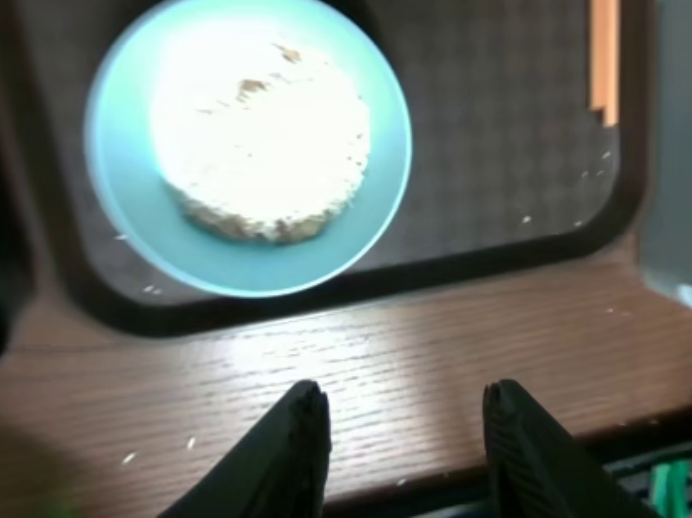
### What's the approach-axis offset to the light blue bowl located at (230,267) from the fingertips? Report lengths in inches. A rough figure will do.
5 inches

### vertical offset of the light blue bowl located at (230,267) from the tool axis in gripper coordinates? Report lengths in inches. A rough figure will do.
down by 2 inches

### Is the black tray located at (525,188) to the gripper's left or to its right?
right

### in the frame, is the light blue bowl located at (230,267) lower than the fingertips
no

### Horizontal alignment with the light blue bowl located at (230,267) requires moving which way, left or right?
left

